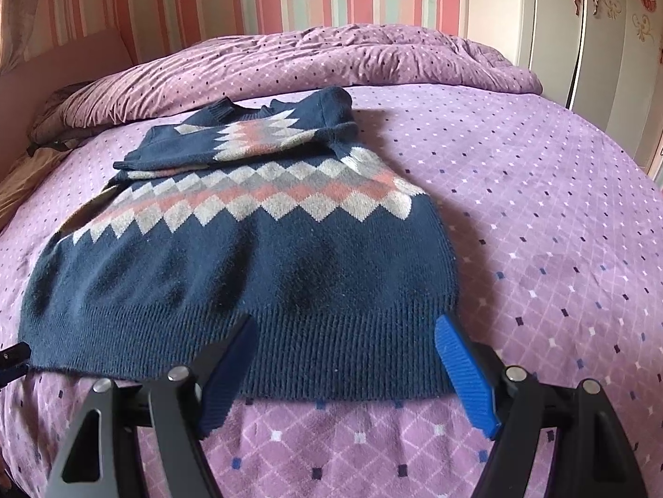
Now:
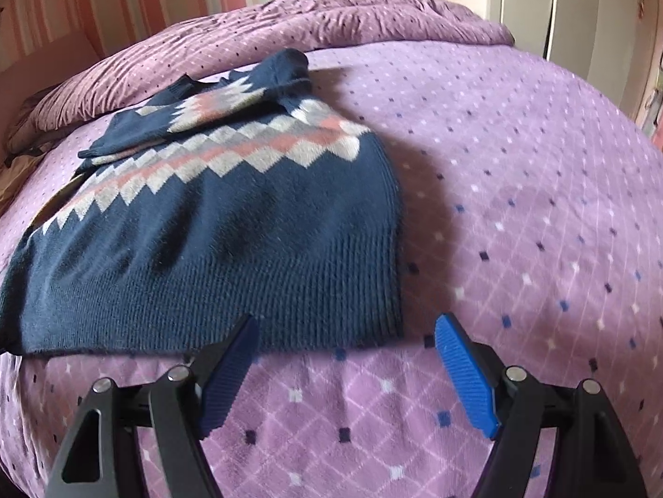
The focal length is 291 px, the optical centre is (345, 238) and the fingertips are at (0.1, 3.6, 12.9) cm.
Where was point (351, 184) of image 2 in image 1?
[408, 245]
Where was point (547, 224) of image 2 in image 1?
[572, 291]
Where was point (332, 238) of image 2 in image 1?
[395, 300]
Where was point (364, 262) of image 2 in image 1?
[428, 327]
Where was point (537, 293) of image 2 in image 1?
[560, 354]
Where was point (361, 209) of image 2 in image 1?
[421, 274]
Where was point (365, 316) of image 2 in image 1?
[429, 375]
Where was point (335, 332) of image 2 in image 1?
[402, 387]
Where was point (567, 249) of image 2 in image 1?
[586, 314]
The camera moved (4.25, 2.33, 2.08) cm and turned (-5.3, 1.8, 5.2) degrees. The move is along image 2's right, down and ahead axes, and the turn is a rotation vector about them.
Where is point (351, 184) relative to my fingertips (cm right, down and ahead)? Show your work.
In image 1: (408, 245)
Lens distortion: small
Corrected for the turn = (408, 245) rotated by (5.3, -1.8, -5.2) degrees = (398, 213)
Shift in x = 398 - 351 = 47 px
Pixels from centre = 398 - 345 = 53 px
Depth = (focal length · move right - pixels from centre · move ahead) / shift = (291 · 4.25 - 53 · 2.08) / 47 = (1236.75 - 110.24) / 47 = 1126.51 / 47 = 24.0 cm
Right of the camera = (x - centre x) · depth / focal length = (351 - 345) · 24.0 / 291 = 0.5 cm
Down from the camera = (y - centre y) · depth / focal length = (184 - 238) · 24.0 / 291 = -4.5 cm
From the fingertips = (right, down, depth) - fingertips = (0.5, -4.5, 24.0) - (0.1, 3.6, 12.9) = (0.4, -8.1, 11.1) cm
Between the fingers? no
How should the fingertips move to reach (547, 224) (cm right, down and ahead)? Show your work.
In image 1: (572, 291)
Lens distortion: too large to triangulate
Depth ≈ 20.1 cm
Right of the camera ≈ 17.0 cm
Down from the camera ≈ -1.2 cm
From the fingertips = (right, down, depth) - fingertips = (17.0, -1.2, 20.1) - (0.1, 3.6, 12.9) = (16.9, -4.8, 7.2) cm
Between the fingers? no
